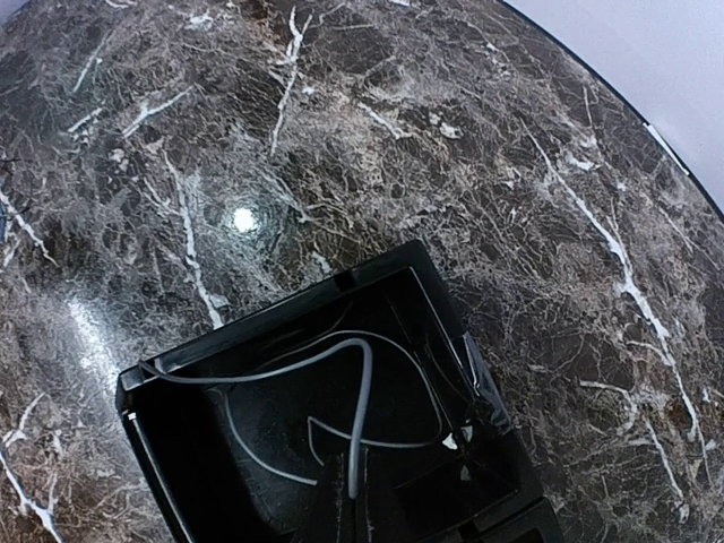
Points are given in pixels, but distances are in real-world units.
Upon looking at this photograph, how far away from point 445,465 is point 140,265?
0.754ft

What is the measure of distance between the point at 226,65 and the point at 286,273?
192 mm

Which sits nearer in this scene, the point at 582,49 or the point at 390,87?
the point at 390,87

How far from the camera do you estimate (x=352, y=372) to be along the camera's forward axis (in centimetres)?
21.3

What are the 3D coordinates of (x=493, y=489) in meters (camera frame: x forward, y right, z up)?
(0.134, 0.058, -0.088)

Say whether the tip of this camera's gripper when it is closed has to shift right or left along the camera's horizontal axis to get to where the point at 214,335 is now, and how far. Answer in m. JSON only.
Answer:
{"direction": "left", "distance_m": 0.054}

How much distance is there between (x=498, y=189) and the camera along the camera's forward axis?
9.67 inches

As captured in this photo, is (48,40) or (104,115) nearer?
(104,115)

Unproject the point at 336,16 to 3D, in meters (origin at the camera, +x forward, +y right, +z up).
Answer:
(0.294, -0.013, 0.228)

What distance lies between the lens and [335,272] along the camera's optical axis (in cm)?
23.3

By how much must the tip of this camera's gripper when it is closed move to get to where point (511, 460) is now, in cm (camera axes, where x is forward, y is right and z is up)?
(3.7, 6.2, -2.1)

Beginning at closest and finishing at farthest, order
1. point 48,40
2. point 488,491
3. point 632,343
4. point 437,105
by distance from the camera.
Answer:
1. point 488,491
2. point 632,343
3. point 437,105
4. point 48,40

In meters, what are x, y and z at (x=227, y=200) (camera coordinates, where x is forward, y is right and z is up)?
(0.247, -0.082, 0.048)

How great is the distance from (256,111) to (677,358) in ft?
1.196

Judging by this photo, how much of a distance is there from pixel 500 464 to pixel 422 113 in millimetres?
231

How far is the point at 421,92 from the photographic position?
268 millimetres

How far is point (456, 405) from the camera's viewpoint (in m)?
0.206

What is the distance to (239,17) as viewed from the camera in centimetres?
29.9

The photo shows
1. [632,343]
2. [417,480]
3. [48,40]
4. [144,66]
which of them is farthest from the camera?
[48,40]

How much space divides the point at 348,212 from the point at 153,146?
0.536 ft

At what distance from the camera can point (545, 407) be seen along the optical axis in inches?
8.18

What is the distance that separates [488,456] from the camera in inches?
5.55

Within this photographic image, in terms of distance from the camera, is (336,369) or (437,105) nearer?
(336,369)

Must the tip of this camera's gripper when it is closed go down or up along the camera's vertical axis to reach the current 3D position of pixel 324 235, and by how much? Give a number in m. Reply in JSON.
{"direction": "up", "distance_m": 0.075}

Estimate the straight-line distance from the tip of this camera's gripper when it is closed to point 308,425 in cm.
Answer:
12.0

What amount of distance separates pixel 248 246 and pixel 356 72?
15.9 cm

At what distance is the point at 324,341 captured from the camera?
21.8 centimetres
